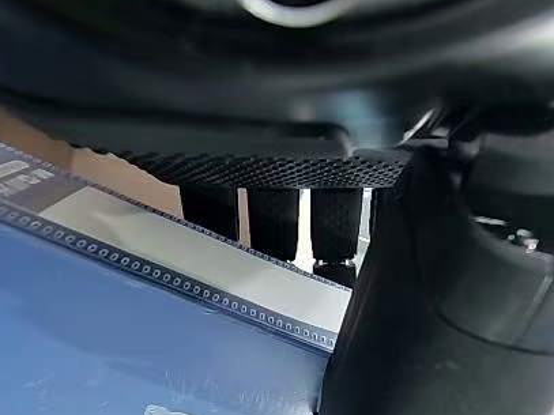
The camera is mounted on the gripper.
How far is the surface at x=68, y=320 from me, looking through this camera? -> I'd say 11 centimeters.
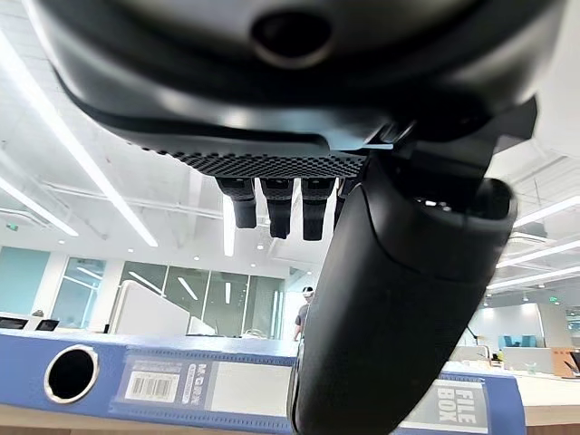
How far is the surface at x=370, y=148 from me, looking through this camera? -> I'd say 7 centimeters.
